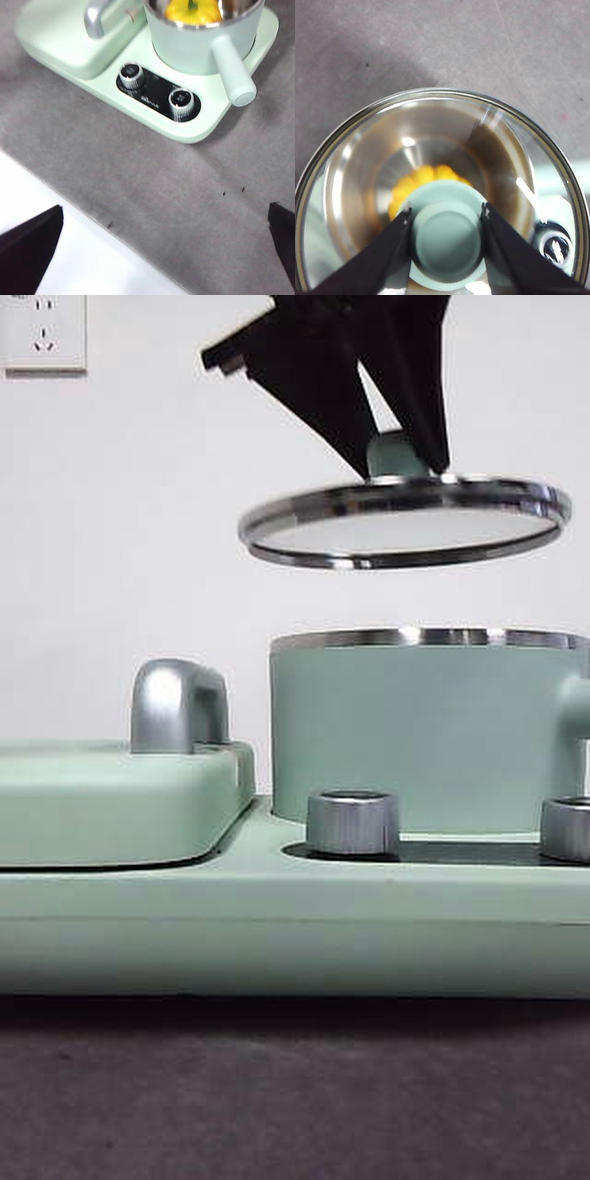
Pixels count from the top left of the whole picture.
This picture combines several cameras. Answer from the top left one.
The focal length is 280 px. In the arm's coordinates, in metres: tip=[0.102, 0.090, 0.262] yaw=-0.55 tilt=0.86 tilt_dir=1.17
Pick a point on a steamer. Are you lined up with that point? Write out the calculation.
Steamer: pixel (200, 43)
Going straight down, the gripper lands at: (197, 263)
Error right in the picture ≈ 0.020 m
Error up in the picture ≈ 0.235 m
Picture right, in the arm's axes = (cos(yaw), sin(yaw)) = (cos(-0.55), sin(-0.55)) = (0.853, -0.523)
Picture up, in the arm's axes = (-sin(yaw), cos(yaw)) = (0.523, 0.853)
Move = error right × picture right + error up × picture up = 0.020 × (0.853, -0.523) + 0.235 × (0.523, 0.853) = (0.140, 0.190) m
Target = tip + move = (0.102, 0.090) + (0.140, 0.190) = (0.242, 0.280) m
Length of the move = √(0.140² + 0.190²) = 0.236 m
Lined up (within 0.02 m)? 0.236 ≥ 0.02, so no
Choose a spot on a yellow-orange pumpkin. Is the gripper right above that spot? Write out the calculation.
Yellow-orange pumpkin: pixel (192, 11)
Going straight down, the gripper lands at: (197, 263)
Error right in the picture ≈ 0.012 m
Error up in the picture ≈ 0.302 m
Picture right, in the arm's axes = (cos(yaw), sin(yaw)) = (cos(-0.55), sin(-0.55)) = (0.853, -0.523)
Picture up, in the arm's axes = (-sin(yaw), cos(yaw)) = (0.523, 0.853)
Move = error right × picture right + error up × picture up = 0.012 × (0.853, -0.523) + 0.302 × (0.523, 0.853) = (0.168, 0.251) m
Target = tip + move = (0.102, 0.090) + (0.168, 0.251) = (0.270, 0.341) m
Length of the move = √(0.168² + 0.251²) = 0.302 m
Lined up (within 0.02 m)? 0.302 ≥ 0.02, so no
